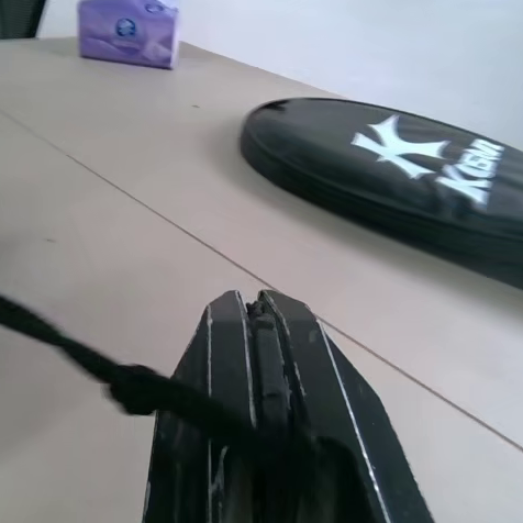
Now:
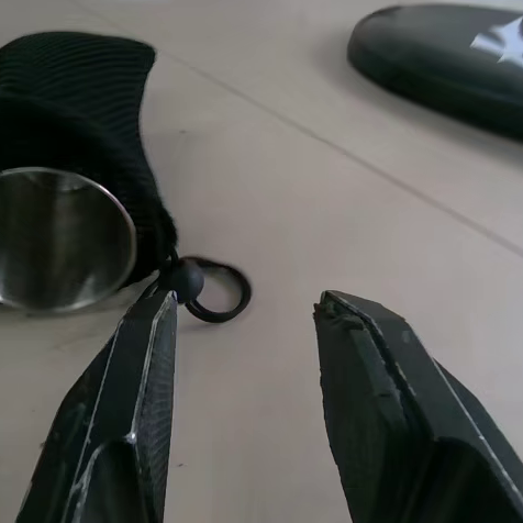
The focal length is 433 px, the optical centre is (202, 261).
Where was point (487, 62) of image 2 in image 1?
[365, 161]
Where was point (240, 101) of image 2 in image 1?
[122, 199]
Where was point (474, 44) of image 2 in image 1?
[354, 142]
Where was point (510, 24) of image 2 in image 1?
[386, 123]
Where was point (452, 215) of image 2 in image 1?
[343, 334]
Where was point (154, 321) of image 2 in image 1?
on the gripper
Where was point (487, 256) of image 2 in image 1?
[381, 386]
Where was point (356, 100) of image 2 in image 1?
[246, 196]
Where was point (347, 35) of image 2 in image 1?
[238, 128]
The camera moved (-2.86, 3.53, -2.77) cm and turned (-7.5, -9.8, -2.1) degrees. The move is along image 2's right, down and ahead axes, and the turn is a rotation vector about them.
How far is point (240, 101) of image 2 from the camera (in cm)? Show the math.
In image 1: (122, 199)
Lens distortion: small
With the camera's turn undone = (122, 199) rotated by (7.5, 9.8, 2.1) degrees = (199, 140)
Disparity in x = 199 - 240 = -41 px
Pixels from centre = 199 - 202 = -3 px
Depth = (focal length * move right - pixels from centre * move ahead) / disparity = (433 * (-2.86) - (-3) * (-2.77)) / (-41) = (-1238.38 - 8.31) / (-41) = -1246.69 / (-41) = 30.4 cm
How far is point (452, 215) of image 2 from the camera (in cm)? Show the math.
In image 1: (343, 334)
Lens distortion: small
With the camera's turn undone = (343, 334) rotated by (7.5, 9.8, 2.1) degrees = (426, 287)
Disparity in y = 287 - 215 = 72 px
Pixels from centre = 287 - 261 = 26 px
Depth = (focal length * move down - pixels from centre * move ahead) / disparity = (433 * 3.53 - 26 * (-2.77)) / 72 = (1528.49 - (-72.02)) / 72 = 1600.51 / 72 = 22.2 cm
